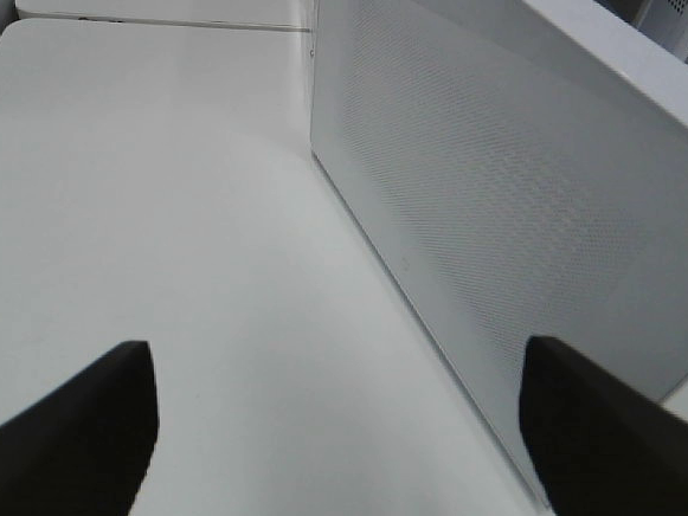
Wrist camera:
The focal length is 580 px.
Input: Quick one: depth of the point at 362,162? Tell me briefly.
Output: Roughly 16.8in.
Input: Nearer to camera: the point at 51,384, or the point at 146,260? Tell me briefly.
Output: I'd say the point at 51,384.
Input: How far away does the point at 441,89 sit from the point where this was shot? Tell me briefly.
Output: Looks like 12.2in.
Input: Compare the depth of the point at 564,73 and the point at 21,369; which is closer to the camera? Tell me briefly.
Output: Closer: the point at 564,73
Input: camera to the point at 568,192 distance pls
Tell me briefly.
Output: I'd estimate 9.8in.
